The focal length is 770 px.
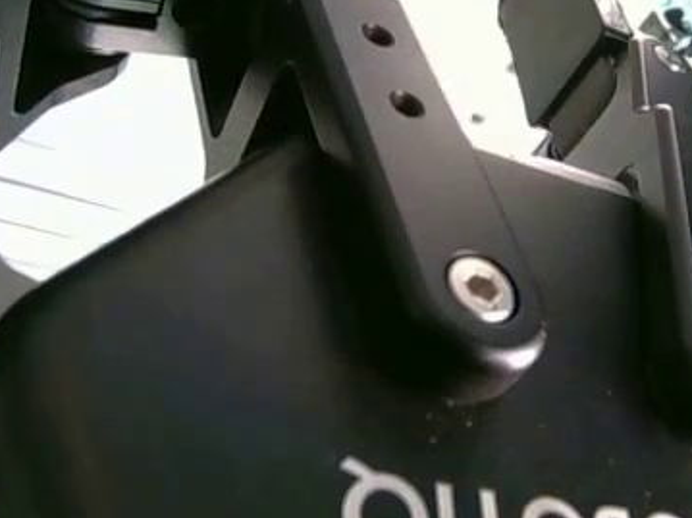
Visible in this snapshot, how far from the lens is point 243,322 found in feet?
0.223

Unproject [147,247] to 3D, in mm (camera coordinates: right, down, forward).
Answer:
(-17, -1, 70)

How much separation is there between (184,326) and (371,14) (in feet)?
0.157

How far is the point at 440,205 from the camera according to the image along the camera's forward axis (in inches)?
2.93

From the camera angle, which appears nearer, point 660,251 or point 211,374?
point 211,374

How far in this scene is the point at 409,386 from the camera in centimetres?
6.8

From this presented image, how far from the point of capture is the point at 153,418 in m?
0.060

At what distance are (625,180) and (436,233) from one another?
0.045 m

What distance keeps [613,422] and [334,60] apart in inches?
1.90

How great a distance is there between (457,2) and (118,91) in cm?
18.6

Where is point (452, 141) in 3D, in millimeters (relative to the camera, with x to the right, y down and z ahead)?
(12, -13, 82)

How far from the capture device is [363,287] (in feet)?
0.240

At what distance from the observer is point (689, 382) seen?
2.92 inches

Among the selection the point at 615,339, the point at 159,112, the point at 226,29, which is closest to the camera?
the point at 615,339

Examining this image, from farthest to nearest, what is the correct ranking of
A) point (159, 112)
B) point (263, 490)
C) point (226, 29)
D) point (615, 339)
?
1. point (159, 112)
2. point (226, 29)
3. point (615, 339)
4. point (263, 490)

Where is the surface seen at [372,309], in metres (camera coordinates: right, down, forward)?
(0.003, 0.005, 0.071)

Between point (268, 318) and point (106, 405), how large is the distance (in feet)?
0.050

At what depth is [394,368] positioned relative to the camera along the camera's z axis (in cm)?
6.9

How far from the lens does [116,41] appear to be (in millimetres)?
116

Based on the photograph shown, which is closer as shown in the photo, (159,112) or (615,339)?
(615,339)

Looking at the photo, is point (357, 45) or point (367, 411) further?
point (357, 45)

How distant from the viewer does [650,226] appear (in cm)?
9.2
